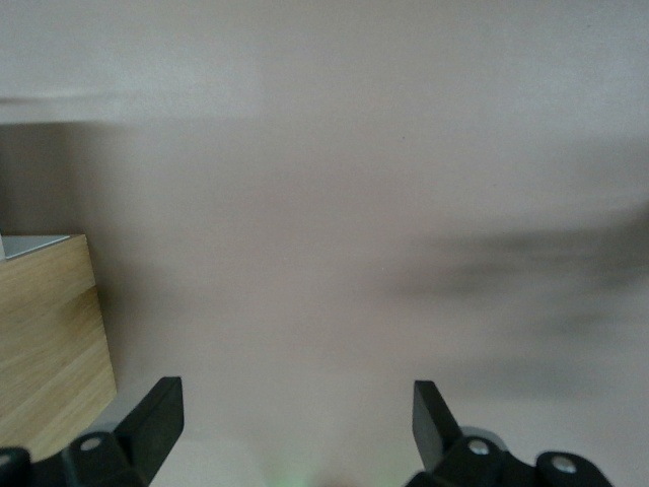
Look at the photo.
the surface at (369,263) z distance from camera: 52.4 cm
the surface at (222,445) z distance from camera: 62.0 cm
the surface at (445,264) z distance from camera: 51.8 cm
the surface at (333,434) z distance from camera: 60.1 cm
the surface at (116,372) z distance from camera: 59.6 cm
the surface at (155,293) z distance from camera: 55.6 cm
